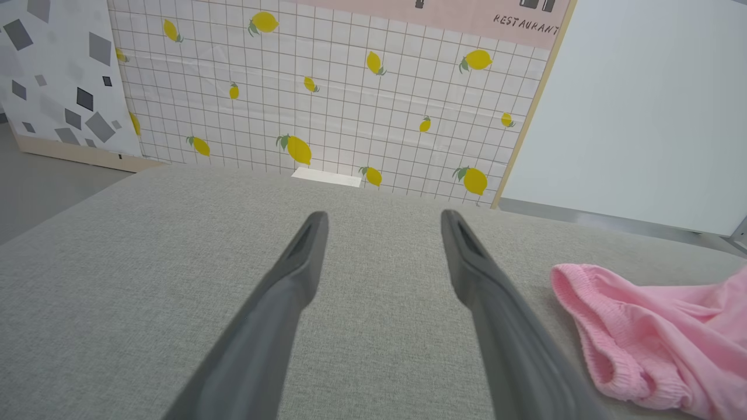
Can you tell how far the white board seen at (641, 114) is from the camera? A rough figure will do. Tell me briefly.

I'd estimate 91 centimeters.

